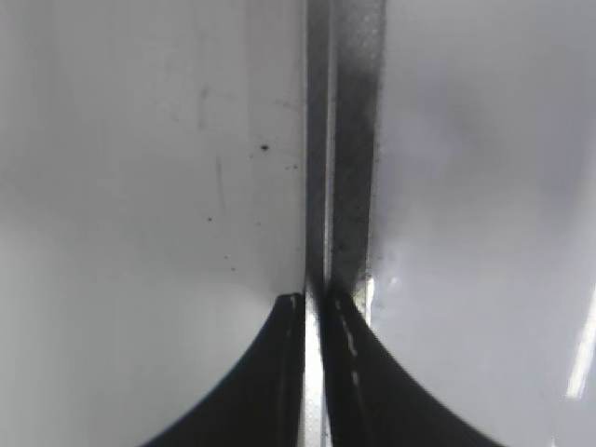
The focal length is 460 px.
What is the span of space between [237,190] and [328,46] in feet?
0.134

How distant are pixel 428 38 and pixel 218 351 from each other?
0.100 m

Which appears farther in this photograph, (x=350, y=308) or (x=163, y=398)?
(x=163, y=398)

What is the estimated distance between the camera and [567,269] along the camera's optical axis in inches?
4.76

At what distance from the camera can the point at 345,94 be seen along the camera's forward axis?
0.343 ft

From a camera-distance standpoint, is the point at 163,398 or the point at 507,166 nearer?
the point at 507,166

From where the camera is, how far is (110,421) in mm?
147

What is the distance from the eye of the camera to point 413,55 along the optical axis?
0.101 m

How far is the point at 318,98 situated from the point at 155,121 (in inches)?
1.54

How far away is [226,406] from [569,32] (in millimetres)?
101

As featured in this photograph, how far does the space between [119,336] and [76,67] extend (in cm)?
7.5

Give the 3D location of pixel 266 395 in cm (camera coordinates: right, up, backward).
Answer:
(-0.5, -3.0, -7.3)

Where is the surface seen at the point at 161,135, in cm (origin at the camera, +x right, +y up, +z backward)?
(-3.3, 1.8, -11.1)

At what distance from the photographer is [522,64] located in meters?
0.101

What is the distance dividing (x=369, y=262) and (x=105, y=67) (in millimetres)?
79

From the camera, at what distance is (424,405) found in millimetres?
71

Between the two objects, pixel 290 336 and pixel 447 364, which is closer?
pixel 290 336

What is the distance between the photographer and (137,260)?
4.88 inches

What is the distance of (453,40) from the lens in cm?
9.9

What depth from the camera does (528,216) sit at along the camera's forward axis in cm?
11.5

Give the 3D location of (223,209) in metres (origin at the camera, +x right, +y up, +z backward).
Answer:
(-0.019, 0.000, -0.118)
